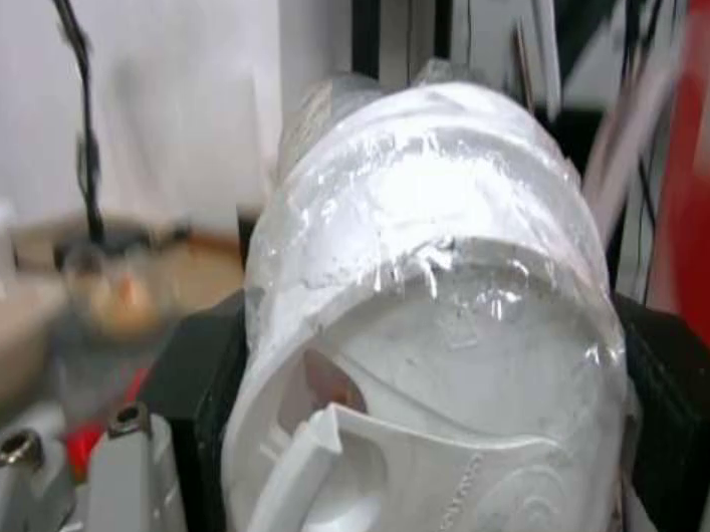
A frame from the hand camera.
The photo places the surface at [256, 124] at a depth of thirty-one inches.
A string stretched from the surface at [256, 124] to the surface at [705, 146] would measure twenty-seven inches.
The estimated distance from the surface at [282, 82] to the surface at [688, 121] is twenty-seven inches.
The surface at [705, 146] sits eight inches from the camera.
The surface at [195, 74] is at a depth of thirty-two inches.
